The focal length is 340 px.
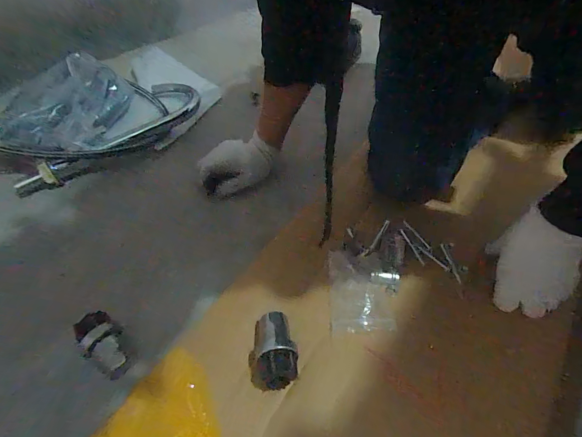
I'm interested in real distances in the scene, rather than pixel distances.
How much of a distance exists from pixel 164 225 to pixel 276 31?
0.342 m

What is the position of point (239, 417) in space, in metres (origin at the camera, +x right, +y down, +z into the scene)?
(-0.047, 0.182, 0.310)

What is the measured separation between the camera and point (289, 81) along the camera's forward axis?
1.527ft

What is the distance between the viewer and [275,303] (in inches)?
15.13

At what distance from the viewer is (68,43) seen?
673 millimetres

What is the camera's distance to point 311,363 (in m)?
0.345

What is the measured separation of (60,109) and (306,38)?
0.400 m

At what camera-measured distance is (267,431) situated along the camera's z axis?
0.306 m

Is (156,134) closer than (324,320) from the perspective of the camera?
No

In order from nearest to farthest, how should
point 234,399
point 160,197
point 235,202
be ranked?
point 234,399 < point 235,202 < point 160,197

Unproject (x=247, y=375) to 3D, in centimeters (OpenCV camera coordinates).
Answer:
(-4.3, 15.5, 33.5)

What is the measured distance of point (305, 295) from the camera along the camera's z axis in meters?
0.392

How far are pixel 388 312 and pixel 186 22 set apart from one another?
0.812 metres

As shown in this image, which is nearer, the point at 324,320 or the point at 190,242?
the point at 324,320

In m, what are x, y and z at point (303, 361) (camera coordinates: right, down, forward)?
(0.013, 0.145, 0.344)

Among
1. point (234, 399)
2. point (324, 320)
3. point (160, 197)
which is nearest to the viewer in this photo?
point (234, 399)

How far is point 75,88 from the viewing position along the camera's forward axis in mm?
563

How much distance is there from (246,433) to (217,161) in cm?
35.7

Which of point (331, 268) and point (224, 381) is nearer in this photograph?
point (224, 381)

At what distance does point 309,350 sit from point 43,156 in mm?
466

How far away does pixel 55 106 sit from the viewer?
20.75 inches

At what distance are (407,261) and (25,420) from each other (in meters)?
0.444

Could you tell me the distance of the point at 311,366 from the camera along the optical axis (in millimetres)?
345
